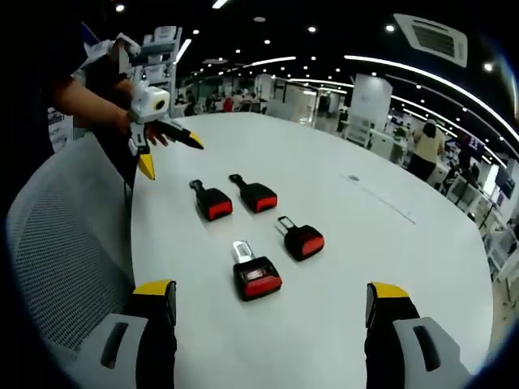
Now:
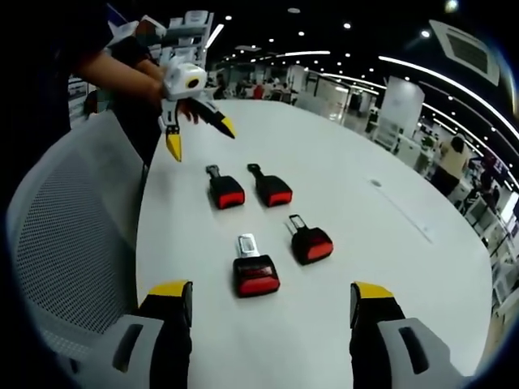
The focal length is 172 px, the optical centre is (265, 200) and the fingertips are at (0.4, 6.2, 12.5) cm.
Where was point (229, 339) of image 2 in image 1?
[238, 342]
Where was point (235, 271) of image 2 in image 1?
[236, 276]
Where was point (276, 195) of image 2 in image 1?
[262, 201]
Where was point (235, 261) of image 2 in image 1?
[235, 266]
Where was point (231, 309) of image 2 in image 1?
[237, 312]
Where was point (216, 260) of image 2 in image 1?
[215, 269]
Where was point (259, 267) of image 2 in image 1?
[259, 269]
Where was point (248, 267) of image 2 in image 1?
[248, 270]
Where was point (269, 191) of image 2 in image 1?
[255, 198]
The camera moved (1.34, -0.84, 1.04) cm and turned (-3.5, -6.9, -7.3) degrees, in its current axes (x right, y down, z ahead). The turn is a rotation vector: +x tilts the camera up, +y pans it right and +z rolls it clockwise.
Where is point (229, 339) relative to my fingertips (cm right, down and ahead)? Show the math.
Match in image 1: (238, 342)
Lens distortion: large, but it has little effect on this depth
With the camera's turn undone = (238, 342) rotated by (3.5, 6.9, 7.3) degrees = (244, 320)
Shift in y = 320 - 339 = -19 px
Pixels from centre = 320 - 200 = 120 px
Depth = (focal length * move down - pixels from centre * move ahead) / shift = (172 * (-0.84) - 120 * 1.04) / (-19) = (-144.48 - 124.8) / (-19) = -269.28 / (-19) = 14.2 cm
Right of the camera ≈ -4.0 cm
Down from the camera ≈ 15.5 cm
From the fingertips = (right, down, depth) - fingertips = (-4.0, 15.5, 14.2) - (0.4, 6.2, 12.5) = (-4.4, 9.3, 1.7) cm
Between the fingers? no
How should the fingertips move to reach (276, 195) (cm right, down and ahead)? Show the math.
Match in image 1: (262, 201)
Lens distortion: small
With the camera's turn undone = (262, 201) rotated by (3.5, 6.9, 7.3) degrees = (283, 191)
Shift in x = 283 - 276 = 7 px, too small to triangulate
Depth by eye ≈ 29.7 cm
Right of the camera ≈ 1.9 cm
Down from the camera ≈ -0.7 cm
From the fingertips = (right, down, depth) - fingertips = (1.9, -0.7, 29.7) - (0.4, 6.2, 12.5) = (1.5, -6.9, 17.2) cm
Between the fingers? no
